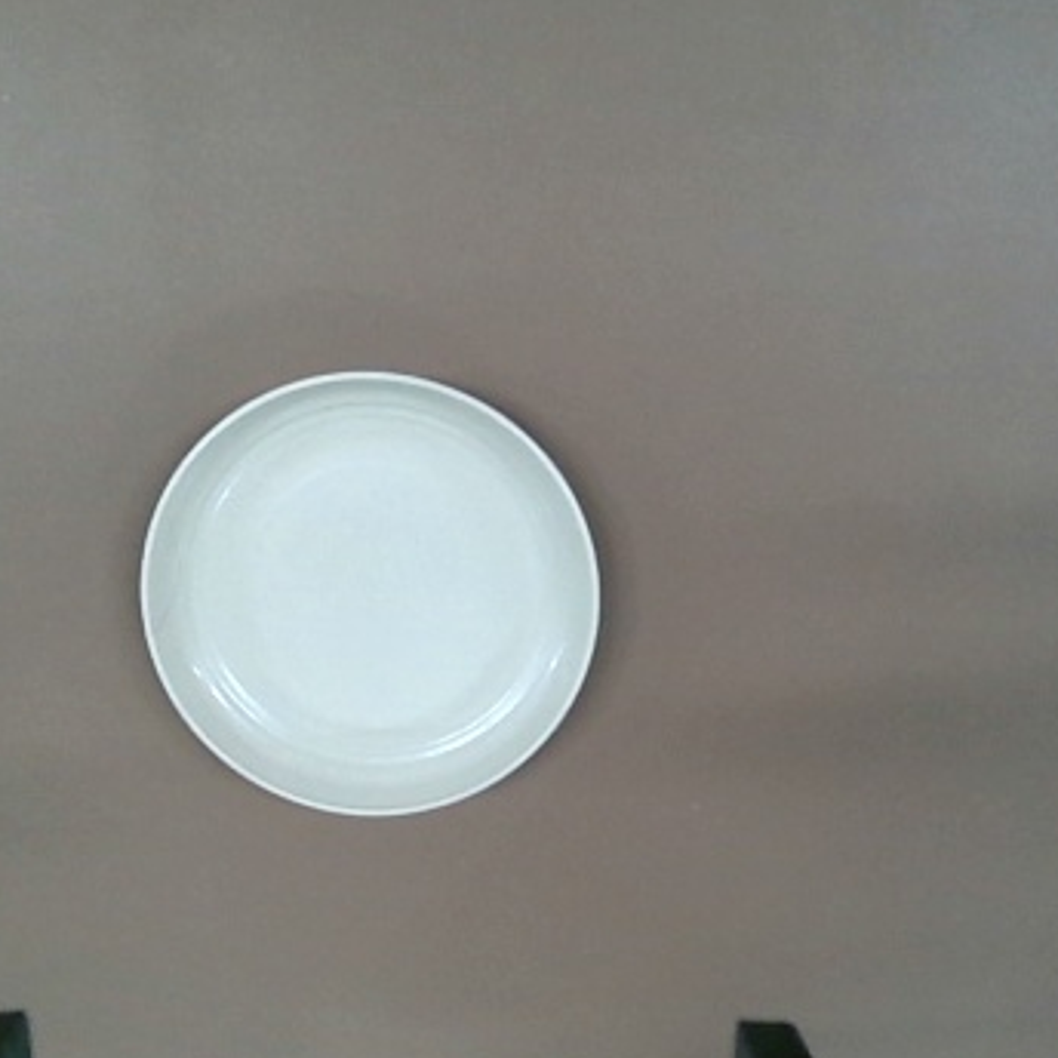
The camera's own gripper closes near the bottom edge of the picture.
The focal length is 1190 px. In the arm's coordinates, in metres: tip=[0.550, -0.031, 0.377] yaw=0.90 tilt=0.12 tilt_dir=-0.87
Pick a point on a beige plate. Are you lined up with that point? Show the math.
Beige plate: at (373, 592)
Where the gripper would land: (458, 551)
Gap right in the image ≈ -0.038 m
Gap up in the image ≈ -0.018 m
Image right, in the arm's axes = (cos(yaw), sin(yaw)) = (cos(0.90), sin(0.90)) = (0.622, 0.783)
Image up, in the arm's axes = (-sin(yaw), cos(yaw)) = (-0.783, 0.622)
Move = gap right × image right + gap up × image up = -0.038 × (0.622, 0.783) + (-0.018) × (-0.783, 0.622) = (-0.010, -0.041) m
Goal = tip + move = (0.550, -0.031) + (-0.010, -0.041) = (0.540, -0.072) m
Length of the move = √((-0.010)² + (-0.041)²) = 0.042 m
Lined up (within 0.02 m)? 0.042 ≥ 0.02, so no
